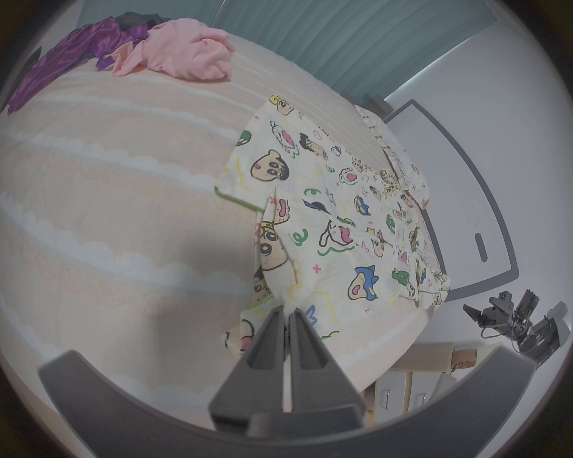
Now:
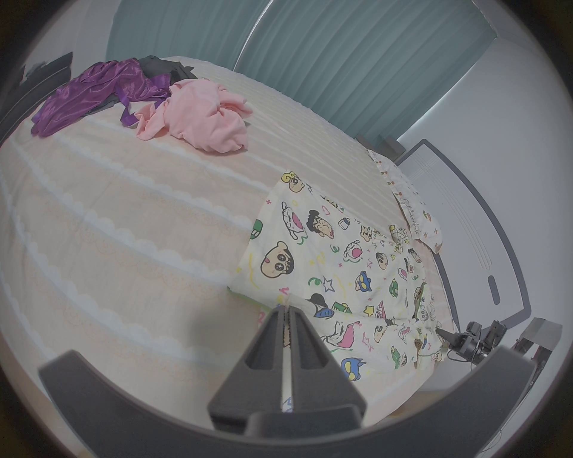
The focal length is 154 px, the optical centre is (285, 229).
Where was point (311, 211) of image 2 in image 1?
[301, 134]
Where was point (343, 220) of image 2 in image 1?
[335, 148]
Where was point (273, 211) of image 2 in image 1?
[262, 126]
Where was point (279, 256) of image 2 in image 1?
[271, 163]
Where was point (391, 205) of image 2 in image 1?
[380, 156]
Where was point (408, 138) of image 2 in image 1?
[396, 98]
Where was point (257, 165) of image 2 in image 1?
[241, 92]
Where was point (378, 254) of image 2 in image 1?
[371, 187]
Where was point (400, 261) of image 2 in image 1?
[394, 203]
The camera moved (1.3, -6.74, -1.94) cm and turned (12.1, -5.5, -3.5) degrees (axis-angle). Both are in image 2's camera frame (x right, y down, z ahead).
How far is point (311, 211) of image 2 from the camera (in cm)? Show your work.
In image 1: (301, 134)
Lens distortion: too large to triangulate
Estimated depth ~ 27.0 cm
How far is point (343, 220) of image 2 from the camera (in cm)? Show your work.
In image 1: (335, 148)
Lens distortion: too large to triangulate
Estimated depth ~ 31.1 cm
